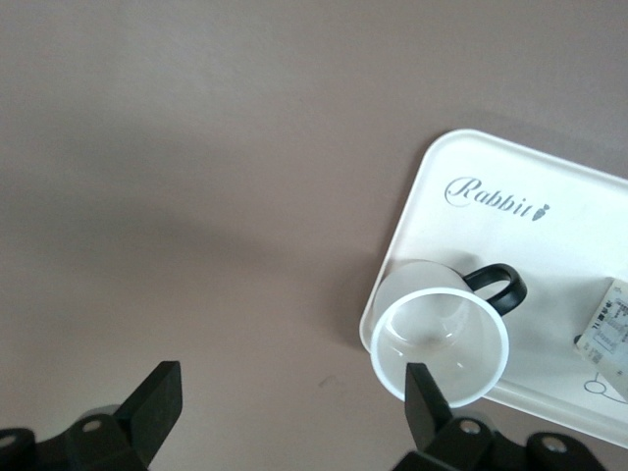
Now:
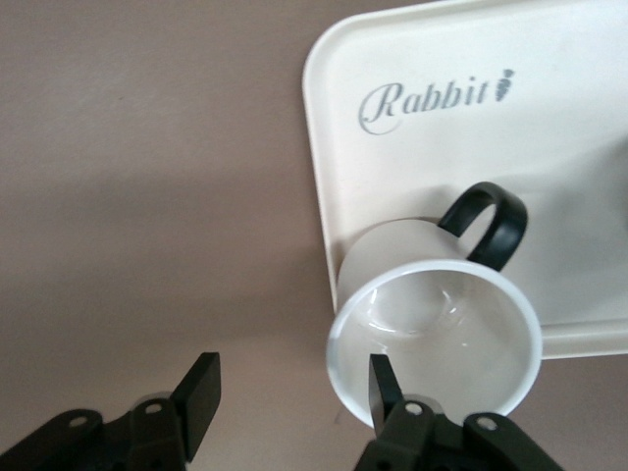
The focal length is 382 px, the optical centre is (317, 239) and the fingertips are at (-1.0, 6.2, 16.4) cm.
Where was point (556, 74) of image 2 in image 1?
[572, 221]
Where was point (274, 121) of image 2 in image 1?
[392, 164]
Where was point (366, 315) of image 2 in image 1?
[386, 316]
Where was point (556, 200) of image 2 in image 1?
[539, 297]
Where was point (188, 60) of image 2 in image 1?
[358, 100]
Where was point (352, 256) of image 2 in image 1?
[400, 273]
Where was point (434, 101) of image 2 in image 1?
[495, 201]
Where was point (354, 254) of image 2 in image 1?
[403, 272]
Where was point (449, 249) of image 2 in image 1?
[471, 292]
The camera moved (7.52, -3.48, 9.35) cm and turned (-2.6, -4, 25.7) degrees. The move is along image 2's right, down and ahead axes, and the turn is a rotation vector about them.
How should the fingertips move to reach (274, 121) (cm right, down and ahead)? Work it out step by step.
Same point in image 1: (392, 164)
Lens distortion: small
With the camera's turn undone = (392, 164) rotated by (2.6, 4, -25.7) degrees = (375, 113)
Shift in x = 375 - 274 = 101 px
Pixels from centre = 375 - 317 = 58 px
Depth = (focal length * move right - pixels from centre * move ahead) / shift = (382 * 7.52 - 58 * 9.35) / 101 = (2872.64 - 542.3) / 101 = 2330.34 / 101 = 23.1 cm
Right of the camera = (x - centre x) * depth / focal length = (274 - 317) * 23.1 / 382 = -2.6 cm
Down from the camera = (y - centre y) * depth / focal length = (121 - 239) * 23.1 / 382 = -7.1 cm
From the fingertips = (right, down, depth) - fingertips = (-2.6, -7.1, 23.1) - (-1.0, 6.2, 16.4) = (-1.6, -13.3, 6.7) cm
If I closed now, would that point be between the fingertips? no
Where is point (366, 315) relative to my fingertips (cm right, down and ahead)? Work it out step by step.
Same point in image 1: (386, 316)
Lens distortion: small
With the camera's turn undone = (386, 316) rotated by (2.6, 4, -25.7) degrees = (436, 256)
Shift in x = 436 - 366 = 70 px
Pixels from centre = 436 - 317 = 119 px
Depth = (focal length * move right - pixels from centre * move ahead) / shift = (382 * 7.52 - 119 * 9.35) / 70 = (2872.64 - 1112.65) / 70 = 1759.99 / 70 = 25.1 cm
Right of the camera = (x - centre x) * depth / focal length = (366 - 317) * 25.1 / 382 = 3.2 cm
Down from the camera = (y - centre y) * depth / focal length = (315 - 239) * 25.1 / 382 = 5.0 cm
From the fingertips = (right, down, depth) - fingertips = (3.2, 5.0, 25.1) - (-1.0, 6.2, 16.4) = (4.2, -1.2, 8.7) cm
If I closed now, would that point be between the fingertips? no
